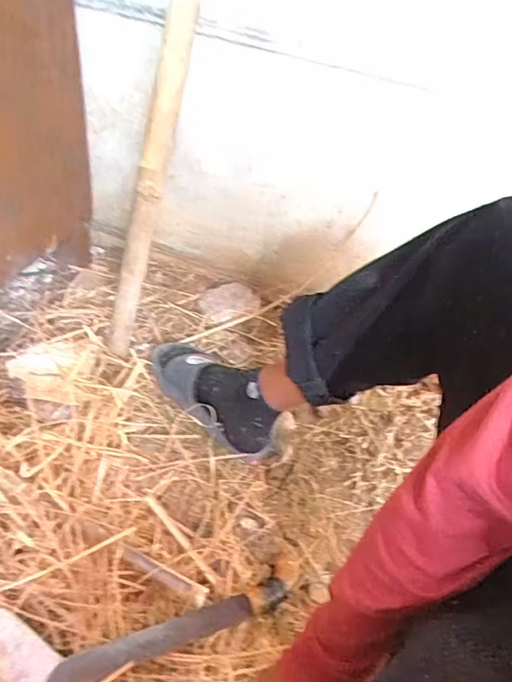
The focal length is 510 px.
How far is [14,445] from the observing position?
2.110 feet

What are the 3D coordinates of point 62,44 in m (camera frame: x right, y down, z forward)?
(-0.301, -0.460, 0.807)

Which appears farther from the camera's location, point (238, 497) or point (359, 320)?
point (238, 497)

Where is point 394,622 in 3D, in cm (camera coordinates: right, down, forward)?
(11.0, 22.4, 40.0)

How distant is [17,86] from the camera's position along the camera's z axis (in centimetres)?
72.6

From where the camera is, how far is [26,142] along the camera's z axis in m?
0.775

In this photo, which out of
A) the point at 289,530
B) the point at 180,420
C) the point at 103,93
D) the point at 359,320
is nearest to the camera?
the point at 359,320

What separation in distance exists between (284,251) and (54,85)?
455 millimetres

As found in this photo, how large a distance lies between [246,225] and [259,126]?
23.0 cm

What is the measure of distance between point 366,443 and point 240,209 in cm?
45.9

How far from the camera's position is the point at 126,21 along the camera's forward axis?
0.805 m

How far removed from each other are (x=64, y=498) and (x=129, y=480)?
11.0cm

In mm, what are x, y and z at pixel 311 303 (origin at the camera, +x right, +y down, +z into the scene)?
(65, -44, 606)

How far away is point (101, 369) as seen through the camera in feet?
2.604

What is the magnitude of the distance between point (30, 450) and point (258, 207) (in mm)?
537

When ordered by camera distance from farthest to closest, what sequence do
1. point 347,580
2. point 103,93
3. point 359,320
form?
point 103,93 → point 359,320 → point 347,580

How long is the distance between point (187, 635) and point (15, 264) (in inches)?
23.37

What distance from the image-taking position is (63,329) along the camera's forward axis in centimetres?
87.0

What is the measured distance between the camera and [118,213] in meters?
1.041

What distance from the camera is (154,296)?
38.91 inches

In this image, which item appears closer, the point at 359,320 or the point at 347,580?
the point at 347,580

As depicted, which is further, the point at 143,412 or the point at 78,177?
the point at 78,177

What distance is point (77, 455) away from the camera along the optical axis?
0.671m
